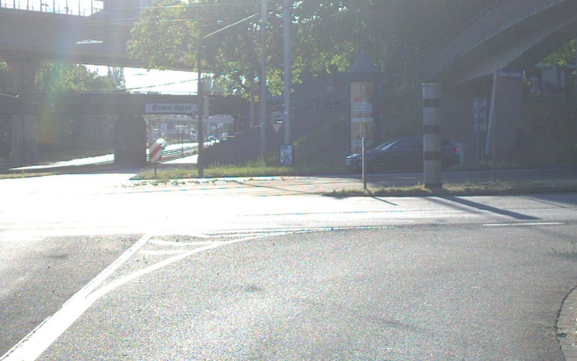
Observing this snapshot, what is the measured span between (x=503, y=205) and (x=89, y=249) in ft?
40.3

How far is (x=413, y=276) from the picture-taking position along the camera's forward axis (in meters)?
15.6

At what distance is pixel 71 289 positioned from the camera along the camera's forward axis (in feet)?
47.3

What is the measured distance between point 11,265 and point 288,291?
419 centimetres

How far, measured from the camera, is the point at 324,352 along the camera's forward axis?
34.2ft

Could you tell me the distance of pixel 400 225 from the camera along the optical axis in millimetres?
23498

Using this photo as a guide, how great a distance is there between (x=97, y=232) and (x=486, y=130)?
57.0 metres

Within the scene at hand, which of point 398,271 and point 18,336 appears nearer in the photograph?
point 18,336

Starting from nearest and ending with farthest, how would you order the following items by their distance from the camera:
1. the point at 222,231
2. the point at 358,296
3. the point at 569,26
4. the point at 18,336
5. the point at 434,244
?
the point at 18,336 → the point at 358,296 → the point at 434,244 → the point at 222,231 → the point at 569,26

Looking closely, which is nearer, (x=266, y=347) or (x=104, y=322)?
(x=266, y=347)

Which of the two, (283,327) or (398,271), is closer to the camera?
(283,327)

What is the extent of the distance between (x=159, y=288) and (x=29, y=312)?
210 centimetres

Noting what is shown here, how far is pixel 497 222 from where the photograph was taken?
952 inches

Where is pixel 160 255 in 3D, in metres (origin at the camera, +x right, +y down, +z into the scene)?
(-1.58, 0.92, 18.18)

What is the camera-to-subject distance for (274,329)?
37.6ft

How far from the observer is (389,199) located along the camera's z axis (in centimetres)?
3131

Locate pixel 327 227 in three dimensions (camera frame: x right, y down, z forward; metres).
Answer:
(0.61, 0.72, 23.15)

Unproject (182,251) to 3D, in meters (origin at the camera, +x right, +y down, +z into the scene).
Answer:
(-1.34, 0.89, 18.67)

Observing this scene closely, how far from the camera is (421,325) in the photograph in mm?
11890

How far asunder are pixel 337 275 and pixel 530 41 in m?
53.2

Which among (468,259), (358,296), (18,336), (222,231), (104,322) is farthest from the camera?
(222,231)

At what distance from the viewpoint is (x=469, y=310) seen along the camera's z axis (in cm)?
1278

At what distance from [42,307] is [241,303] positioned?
176 cm
